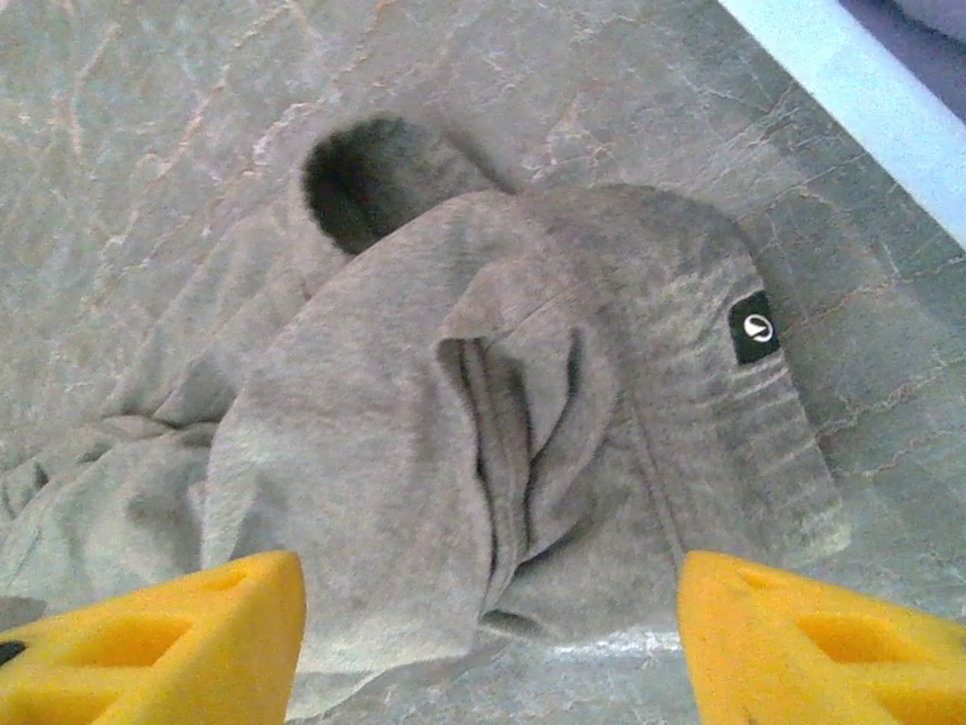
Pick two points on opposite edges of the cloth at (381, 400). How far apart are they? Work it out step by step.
Real size ≈ 17.6 cm
Endpoints: (316, 149), (449, 658)
Size in pixels = √((449 - 316)² + (658 - 149)²) = 526 px
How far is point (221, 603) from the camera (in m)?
0.07
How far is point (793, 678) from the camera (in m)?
0.06
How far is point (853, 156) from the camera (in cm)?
16.4
